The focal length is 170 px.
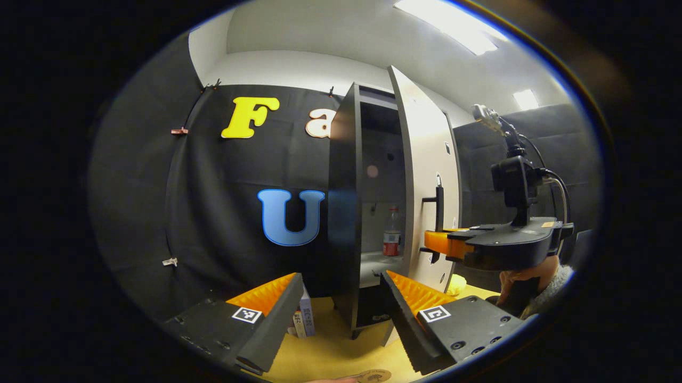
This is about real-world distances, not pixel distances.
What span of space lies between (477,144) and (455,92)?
1.42 m

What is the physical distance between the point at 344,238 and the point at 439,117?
503 mm

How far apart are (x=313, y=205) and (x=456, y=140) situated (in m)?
1.42

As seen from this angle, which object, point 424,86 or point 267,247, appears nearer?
point 267,247

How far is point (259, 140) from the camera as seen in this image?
753mm

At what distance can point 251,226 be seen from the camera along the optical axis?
70.9cm

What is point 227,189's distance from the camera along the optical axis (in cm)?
67.6

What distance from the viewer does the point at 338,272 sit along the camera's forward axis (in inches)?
20.16

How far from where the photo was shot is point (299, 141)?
32.72 inches

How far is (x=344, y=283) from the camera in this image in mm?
445

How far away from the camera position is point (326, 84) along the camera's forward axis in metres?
0.97

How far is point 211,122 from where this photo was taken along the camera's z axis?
0.64m

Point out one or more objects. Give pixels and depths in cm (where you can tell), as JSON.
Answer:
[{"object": "coaster", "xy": [374, 376]}, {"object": "yellow bench", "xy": [330, 346]}, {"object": "bottle", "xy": [392, 232], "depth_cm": 56.3}, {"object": "cabinet", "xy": [346, 213], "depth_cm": 44.9}, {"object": "sleeve", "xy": [554, 287]}]

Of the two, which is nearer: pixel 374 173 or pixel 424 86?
pixel 374 173

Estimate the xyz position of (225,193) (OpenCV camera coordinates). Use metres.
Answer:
(-0.529, -0.002, 0.672)

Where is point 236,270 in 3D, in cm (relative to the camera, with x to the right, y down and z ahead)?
(-50.6, 43.3, 65.5)

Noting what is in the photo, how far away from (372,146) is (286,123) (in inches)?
18.78

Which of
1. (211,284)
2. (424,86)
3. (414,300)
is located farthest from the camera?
(424,86)
